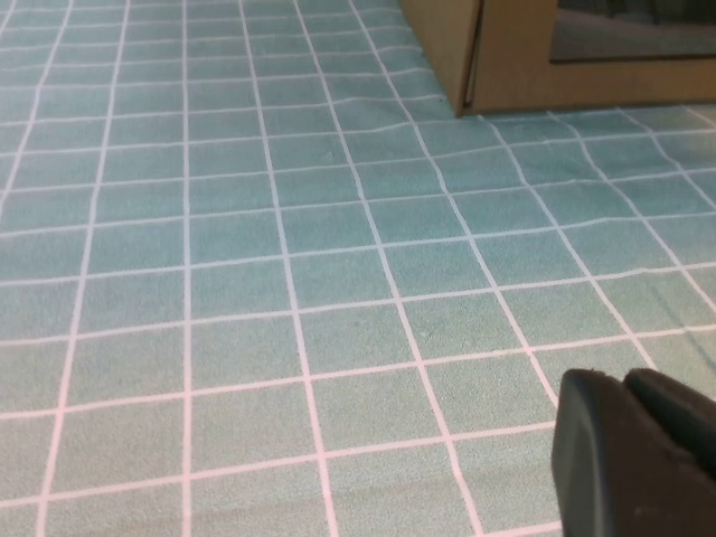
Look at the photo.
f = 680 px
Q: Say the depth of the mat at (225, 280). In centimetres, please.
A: I'd say 30.4 centimetres.
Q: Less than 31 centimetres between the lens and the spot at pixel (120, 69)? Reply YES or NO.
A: NO.
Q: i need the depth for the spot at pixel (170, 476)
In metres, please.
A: Somewhere near 0.229 metres.
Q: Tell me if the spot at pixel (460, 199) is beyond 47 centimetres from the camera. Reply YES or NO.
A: NO.
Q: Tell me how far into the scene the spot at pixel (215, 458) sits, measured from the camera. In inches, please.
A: Somewhere near 9.2 inches.
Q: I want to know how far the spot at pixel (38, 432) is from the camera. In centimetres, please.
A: It's about 24.1 centimetres away.
